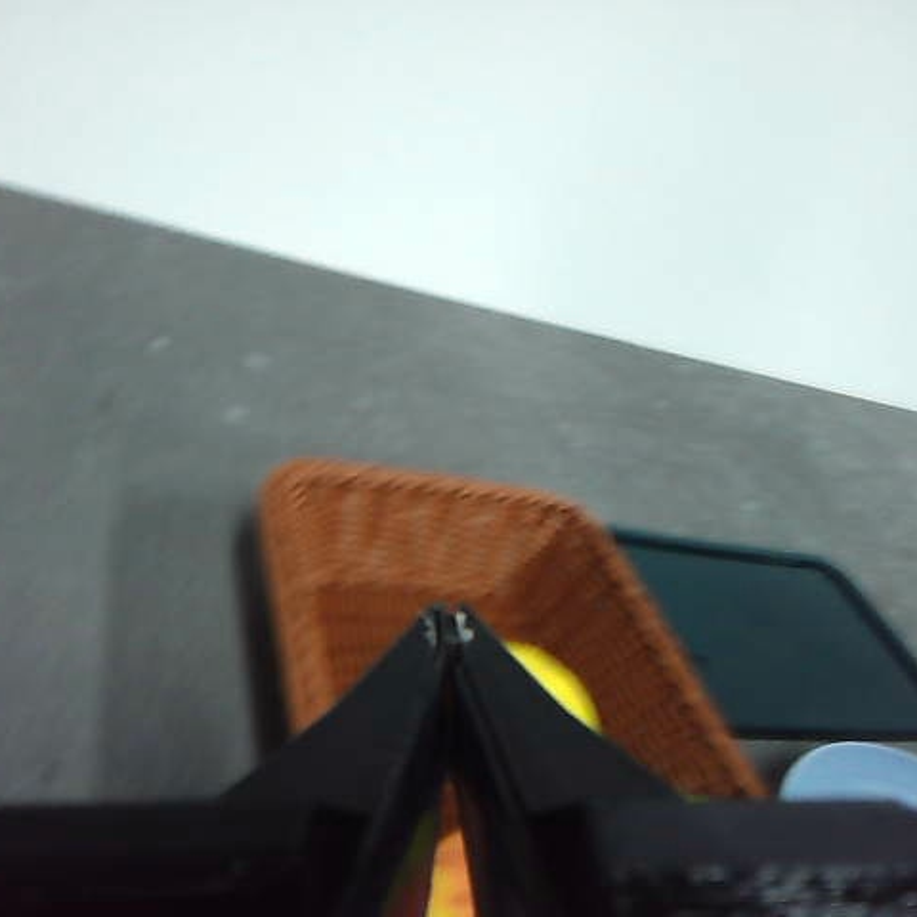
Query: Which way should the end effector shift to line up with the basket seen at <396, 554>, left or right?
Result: left
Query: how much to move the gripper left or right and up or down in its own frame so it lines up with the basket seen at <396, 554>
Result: 2.8 centimetres left, 13.7 centimetres down
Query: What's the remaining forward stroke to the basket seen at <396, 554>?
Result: about 29.8 centimetres
